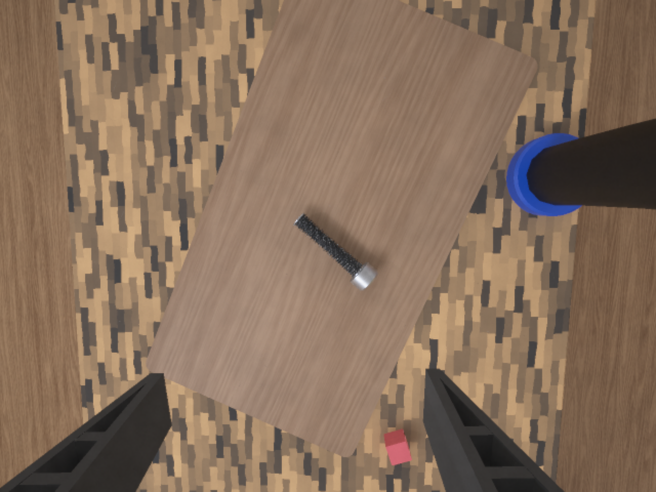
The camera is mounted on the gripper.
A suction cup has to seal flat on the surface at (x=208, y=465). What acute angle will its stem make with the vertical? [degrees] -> 0
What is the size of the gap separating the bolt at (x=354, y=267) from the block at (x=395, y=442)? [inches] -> 7.5
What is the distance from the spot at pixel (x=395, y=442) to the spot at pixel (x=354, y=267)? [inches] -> 8.7
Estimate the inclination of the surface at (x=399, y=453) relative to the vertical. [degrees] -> 90
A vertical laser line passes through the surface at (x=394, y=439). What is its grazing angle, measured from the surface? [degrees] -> 1
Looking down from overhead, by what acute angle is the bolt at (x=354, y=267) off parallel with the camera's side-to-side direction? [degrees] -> 41
